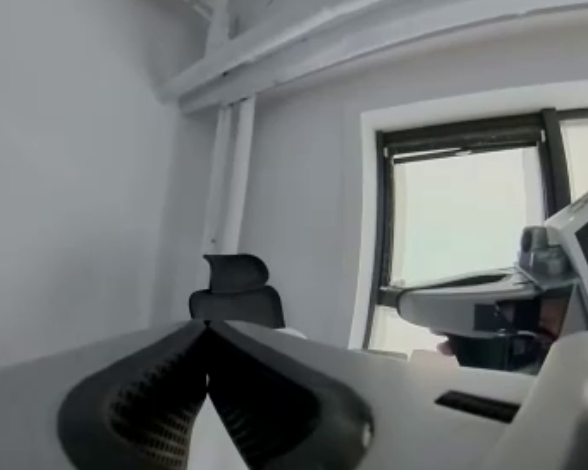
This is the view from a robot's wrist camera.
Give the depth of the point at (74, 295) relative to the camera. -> Maybe 1.10 m.
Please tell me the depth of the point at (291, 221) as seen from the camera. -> Somewhere near 1.48 m.
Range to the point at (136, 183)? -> 1.39 m.
